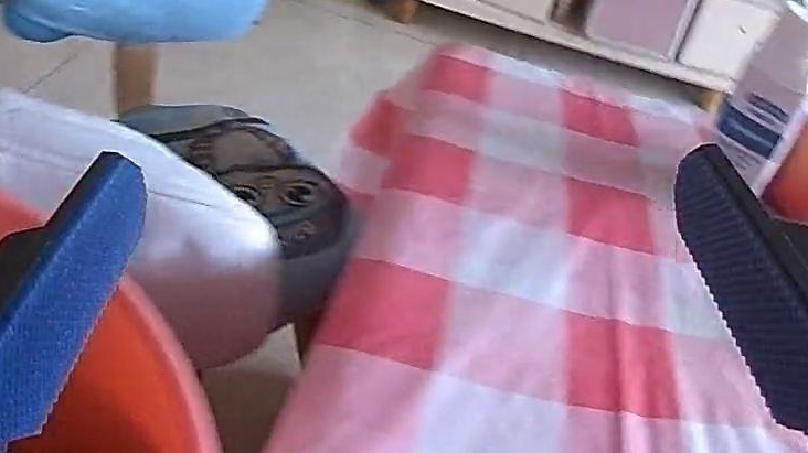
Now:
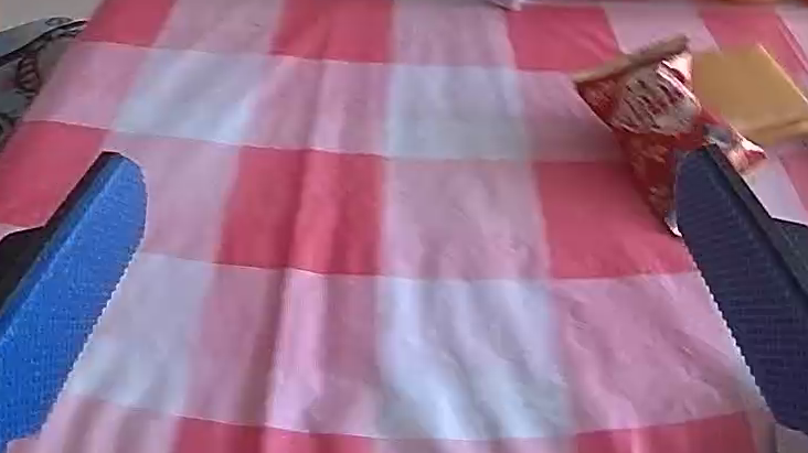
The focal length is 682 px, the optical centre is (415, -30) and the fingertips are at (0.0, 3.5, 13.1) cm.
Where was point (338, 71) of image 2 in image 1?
[622, 256]
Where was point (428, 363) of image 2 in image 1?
out of view
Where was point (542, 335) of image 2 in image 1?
out of view
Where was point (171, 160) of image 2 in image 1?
[514, 314]
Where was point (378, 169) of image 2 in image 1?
[666, 339]
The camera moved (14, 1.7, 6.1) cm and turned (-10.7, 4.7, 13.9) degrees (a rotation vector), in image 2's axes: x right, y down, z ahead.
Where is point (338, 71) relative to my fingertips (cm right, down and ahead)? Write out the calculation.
Match in image 1: (622, 256)
Lens distortion: too large to triangulate
Depth by eye ~ 29.2 cm
Right of the camera = (x - centre x) * depth / focal length = (338 - 415) * 29.2 / 682 = -3.3 cm
Down from the camera = (y - centre y) * depth / focal length = (71 - (-30)) * 29.2 / 682 = 4.3 cm
Offset = (right, down, depth) - fingertips = (-3.3, 4.3, 29.2) - (0.0, 3.5, 13.1) = (-3.3, 0.8, 16.1) cm
Between the fingers? no
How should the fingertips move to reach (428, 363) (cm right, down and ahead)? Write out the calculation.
Match in image 1: out of view, so can't triangulate
Depth by eye ~ 17.4 cm
Right of the camera ~ 0.4 cm
Down from the camera ~ 11.4 cm
Offset = (right, down, depth) - fingertips = (0.4, 11.4, 17.4) - (0.0, 3.5, 13.1) = (0.4, 7.9, 4.3) cm
Between the fingers? no
